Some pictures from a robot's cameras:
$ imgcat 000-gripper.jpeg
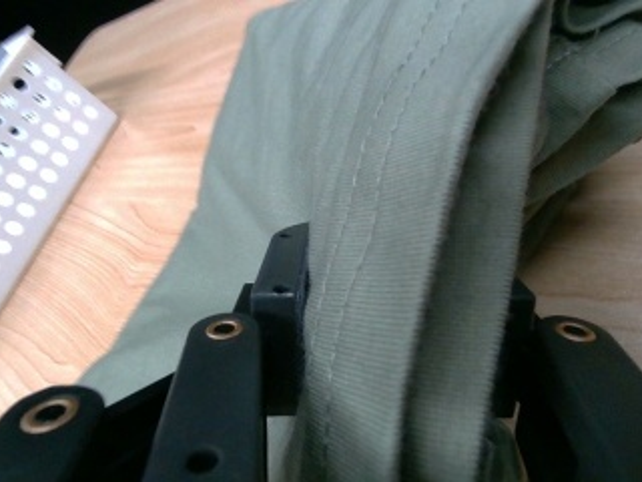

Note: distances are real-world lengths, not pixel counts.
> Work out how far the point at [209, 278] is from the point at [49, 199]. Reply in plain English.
Estimated: 21.1cm.
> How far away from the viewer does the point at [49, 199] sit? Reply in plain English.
Estimated at 32.8cm.
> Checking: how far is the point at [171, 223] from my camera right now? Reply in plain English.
Close to 23.8cm.
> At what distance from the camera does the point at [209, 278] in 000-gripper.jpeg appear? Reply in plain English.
Close to 19.3cm.
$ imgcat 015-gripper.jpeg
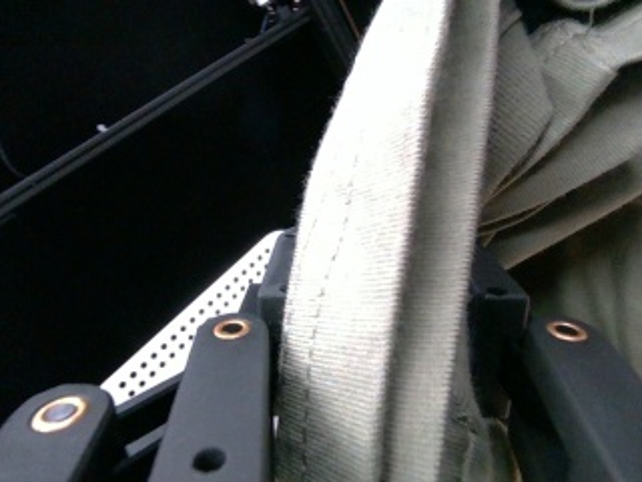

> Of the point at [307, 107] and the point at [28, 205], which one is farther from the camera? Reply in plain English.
The point at [307, 107] is more distant.
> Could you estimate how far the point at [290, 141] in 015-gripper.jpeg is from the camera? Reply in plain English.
The point at [290, 141] in 015-gripper.jpeg sits about 140.1cm away.
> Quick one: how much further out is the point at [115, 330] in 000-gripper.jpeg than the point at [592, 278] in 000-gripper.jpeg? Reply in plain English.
Around 11.2cm, I think.
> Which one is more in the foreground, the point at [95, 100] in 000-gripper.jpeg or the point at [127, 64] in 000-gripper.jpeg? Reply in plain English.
the point at [95, 100] in 000-gripper.jpeg
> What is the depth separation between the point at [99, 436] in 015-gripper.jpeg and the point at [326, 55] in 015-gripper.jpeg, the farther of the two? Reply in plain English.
Roughly 136.9cm farther from the camera.
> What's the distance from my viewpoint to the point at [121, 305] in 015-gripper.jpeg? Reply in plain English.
The depth is 118.7cm.
